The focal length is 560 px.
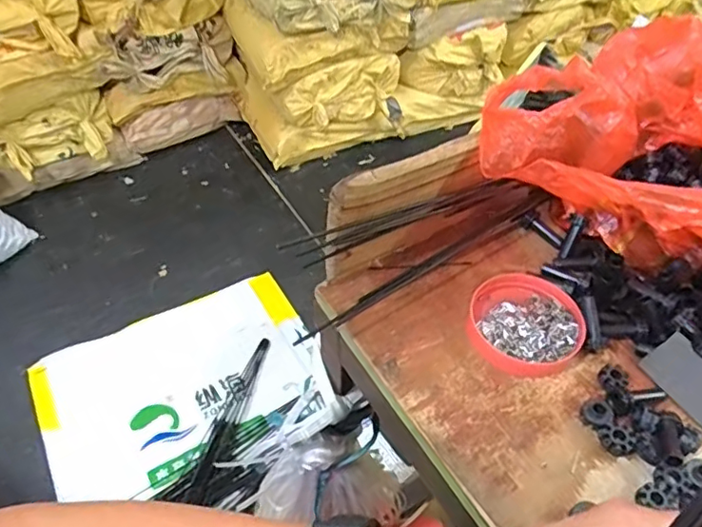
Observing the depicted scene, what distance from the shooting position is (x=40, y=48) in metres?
1.352

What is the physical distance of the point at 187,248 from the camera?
5.068ft

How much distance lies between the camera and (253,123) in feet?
5.703

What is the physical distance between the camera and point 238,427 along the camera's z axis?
117.2cm

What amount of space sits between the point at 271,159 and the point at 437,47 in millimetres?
591

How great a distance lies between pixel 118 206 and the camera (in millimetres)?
1709

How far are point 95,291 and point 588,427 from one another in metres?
1.325

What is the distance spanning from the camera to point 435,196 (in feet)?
1.426

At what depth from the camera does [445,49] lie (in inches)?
65.80

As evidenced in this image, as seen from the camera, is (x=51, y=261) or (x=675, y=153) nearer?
(x=675, y=153)

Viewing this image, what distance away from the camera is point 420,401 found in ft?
1.225

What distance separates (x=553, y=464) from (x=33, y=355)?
1264 millimetres

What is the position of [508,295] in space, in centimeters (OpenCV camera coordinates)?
(12.2, 2.5, 43.4)

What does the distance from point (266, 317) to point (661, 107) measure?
1.072 m

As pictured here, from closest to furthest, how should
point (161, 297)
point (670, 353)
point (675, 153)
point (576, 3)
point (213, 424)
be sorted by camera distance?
1. point (670, 353)
2. point (675, 153)
3. point (213, 424)
4. point (161, 297)
5. point (576, 3)

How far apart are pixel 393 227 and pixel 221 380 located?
3.057 ft

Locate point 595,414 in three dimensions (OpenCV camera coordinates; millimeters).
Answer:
(158, 98, 361)

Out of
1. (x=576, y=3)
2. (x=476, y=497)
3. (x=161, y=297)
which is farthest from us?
(x=576, y=3)

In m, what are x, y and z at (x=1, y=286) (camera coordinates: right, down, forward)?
(-0.902, 0.060, 1.442)

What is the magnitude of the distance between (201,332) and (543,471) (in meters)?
1.116

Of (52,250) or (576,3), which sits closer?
(52,250)

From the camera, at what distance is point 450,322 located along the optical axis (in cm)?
42.0

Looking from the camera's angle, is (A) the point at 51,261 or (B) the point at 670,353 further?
(A) the point at 51,261
